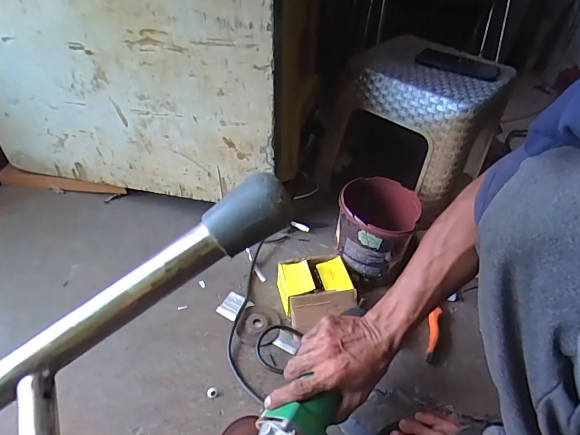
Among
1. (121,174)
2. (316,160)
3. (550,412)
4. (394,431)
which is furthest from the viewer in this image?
(316,160)

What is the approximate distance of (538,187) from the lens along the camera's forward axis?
26.3 centimetres

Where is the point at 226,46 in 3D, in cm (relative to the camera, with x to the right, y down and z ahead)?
(-9.4, -25.6, 57.9)

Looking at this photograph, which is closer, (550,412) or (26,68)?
(550,412)

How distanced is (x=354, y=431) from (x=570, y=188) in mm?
437

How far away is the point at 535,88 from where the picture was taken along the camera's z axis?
1581 mm

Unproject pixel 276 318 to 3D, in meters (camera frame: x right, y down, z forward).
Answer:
(-0.023, 0.173, 0.661)

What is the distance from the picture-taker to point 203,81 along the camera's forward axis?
0.63 m

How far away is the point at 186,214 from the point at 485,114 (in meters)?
0.62

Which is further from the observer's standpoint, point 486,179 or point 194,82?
point 194,82

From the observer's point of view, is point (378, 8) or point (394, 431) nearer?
point (394, 431)

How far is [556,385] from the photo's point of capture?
291 mm

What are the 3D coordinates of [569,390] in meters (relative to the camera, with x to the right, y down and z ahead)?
(0.212, 0.131, 0.293)

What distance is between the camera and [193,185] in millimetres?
777

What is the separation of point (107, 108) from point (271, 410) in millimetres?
571

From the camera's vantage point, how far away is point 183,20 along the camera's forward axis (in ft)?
1.83

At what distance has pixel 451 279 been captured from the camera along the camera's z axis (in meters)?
0.46

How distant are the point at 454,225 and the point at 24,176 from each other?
88.1 cm

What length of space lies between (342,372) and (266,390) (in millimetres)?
175

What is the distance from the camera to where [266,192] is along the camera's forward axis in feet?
0.64

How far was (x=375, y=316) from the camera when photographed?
483 millimetres

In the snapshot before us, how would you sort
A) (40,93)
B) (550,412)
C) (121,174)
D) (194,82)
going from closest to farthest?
(550,412) < (194,82) < (40,93) < (121,174)

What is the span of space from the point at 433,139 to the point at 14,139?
837 mm
